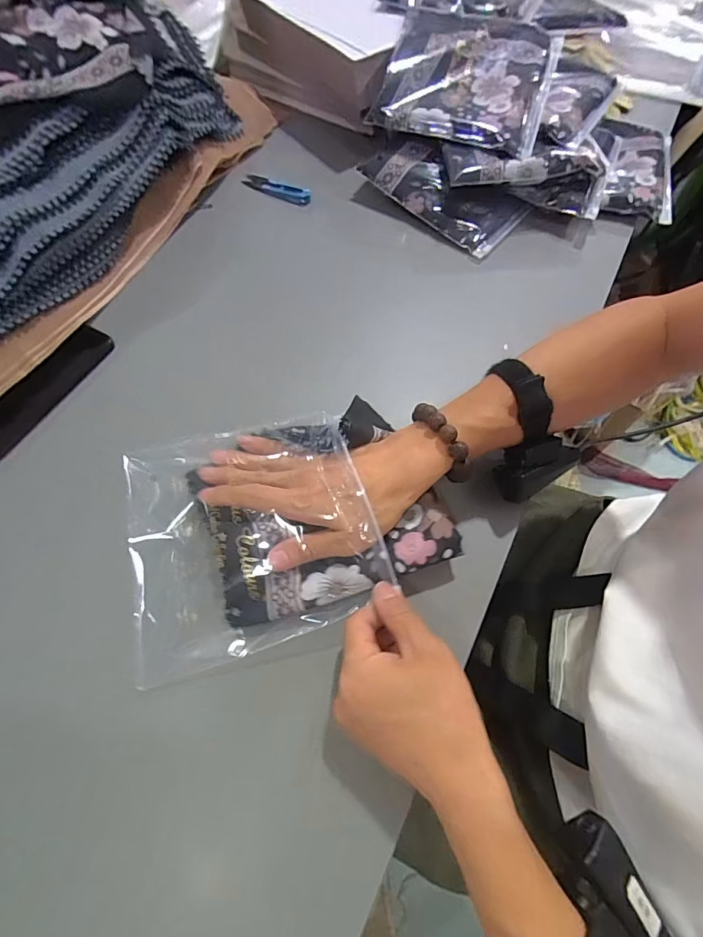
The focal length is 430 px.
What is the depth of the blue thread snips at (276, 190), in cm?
56.1
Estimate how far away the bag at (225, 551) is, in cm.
34.7
